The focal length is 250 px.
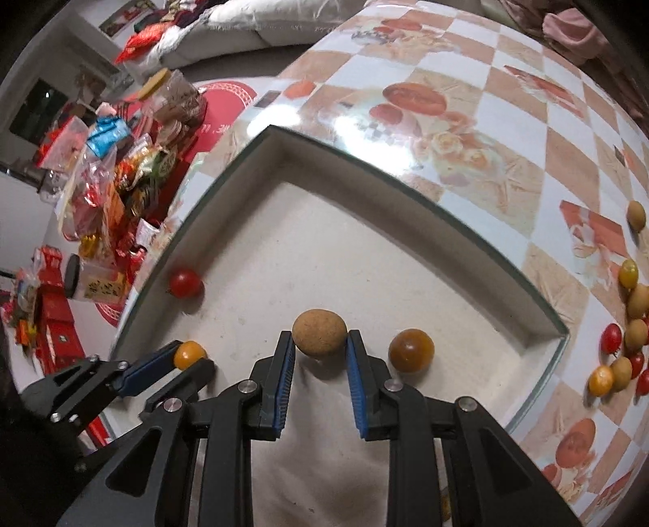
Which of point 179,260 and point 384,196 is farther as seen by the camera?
point 179,260

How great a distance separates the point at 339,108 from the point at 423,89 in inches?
2.96

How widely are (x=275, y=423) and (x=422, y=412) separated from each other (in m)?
0.044

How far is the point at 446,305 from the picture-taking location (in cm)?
12.0

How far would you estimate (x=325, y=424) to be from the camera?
12.2 cm

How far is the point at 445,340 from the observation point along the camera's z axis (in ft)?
0.383

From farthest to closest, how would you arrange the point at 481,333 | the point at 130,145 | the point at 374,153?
1. the point at 130,145
2. the point at 374,153
3. the point at 481,333

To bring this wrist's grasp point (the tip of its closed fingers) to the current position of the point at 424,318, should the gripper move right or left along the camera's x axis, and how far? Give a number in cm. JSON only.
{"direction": "right", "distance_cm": 5.5}

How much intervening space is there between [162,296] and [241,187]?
9.7cm

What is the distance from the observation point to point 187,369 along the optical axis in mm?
126

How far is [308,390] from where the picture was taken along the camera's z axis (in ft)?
0.423

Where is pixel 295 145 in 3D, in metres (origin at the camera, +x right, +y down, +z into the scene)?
(-0.015, -0.083, 0.141)

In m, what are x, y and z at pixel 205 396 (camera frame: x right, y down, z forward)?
(-0.078, 0.082, 0.145)

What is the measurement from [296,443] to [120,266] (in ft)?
1.830

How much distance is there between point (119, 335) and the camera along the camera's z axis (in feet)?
0.458

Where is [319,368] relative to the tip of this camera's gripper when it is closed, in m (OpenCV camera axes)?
(-0.001, 0.013, 0.001)

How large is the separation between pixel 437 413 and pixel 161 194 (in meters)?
0.531

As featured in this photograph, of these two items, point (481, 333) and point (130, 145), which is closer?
point (481, 333)

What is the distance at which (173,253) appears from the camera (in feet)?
0.474

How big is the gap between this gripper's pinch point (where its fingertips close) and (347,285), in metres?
0.036

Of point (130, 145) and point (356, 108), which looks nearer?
point (356, 108)

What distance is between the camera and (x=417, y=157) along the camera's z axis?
14.1 cm

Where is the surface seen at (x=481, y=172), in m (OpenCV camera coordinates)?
(0.107, -0.069, 0.128)

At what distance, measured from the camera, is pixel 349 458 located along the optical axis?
115 mm

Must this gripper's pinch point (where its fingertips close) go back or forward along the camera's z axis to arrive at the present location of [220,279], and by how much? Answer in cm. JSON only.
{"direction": "forward", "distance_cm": 3.0}

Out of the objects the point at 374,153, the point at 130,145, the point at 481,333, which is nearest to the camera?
the point at 481,333
